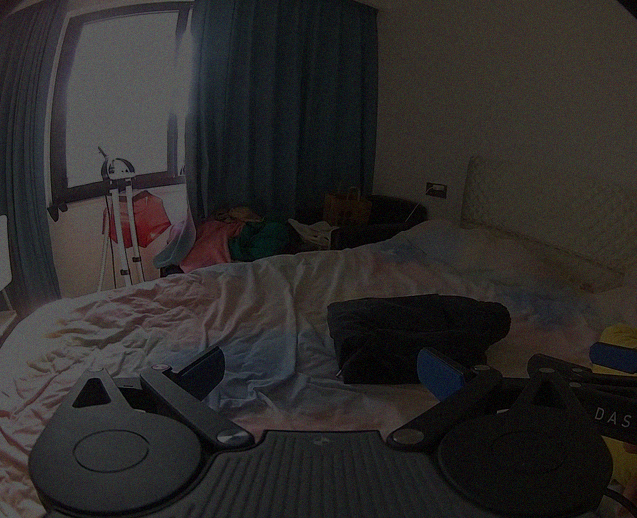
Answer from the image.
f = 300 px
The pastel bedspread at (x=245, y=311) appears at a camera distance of 2.3 ft.
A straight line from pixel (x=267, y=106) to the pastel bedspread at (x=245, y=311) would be 5.2 ft long.
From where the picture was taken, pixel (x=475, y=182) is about 4.4 ft away.
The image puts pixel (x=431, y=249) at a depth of 3.7 ft.
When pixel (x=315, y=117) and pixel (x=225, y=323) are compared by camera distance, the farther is pixel (x=315, y=117).
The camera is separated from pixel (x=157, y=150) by 5.7 ft.
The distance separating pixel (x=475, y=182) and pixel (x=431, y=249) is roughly 1.8 ft.
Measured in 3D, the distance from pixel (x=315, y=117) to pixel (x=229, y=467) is 7.2 ft.
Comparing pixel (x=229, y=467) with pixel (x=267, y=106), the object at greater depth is pixel (x=267, y=106).
